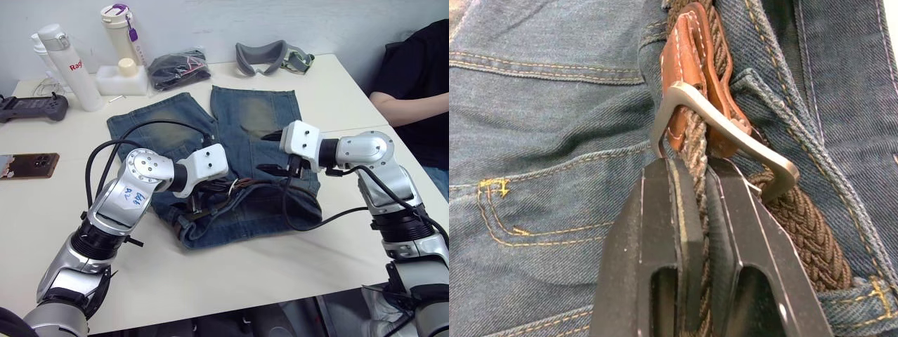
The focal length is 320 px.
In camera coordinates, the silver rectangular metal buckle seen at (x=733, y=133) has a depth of 7.8cm.
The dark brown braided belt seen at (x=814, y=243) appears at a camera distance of 8.4cm.
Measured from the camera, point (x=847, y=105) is 13.1cm away.
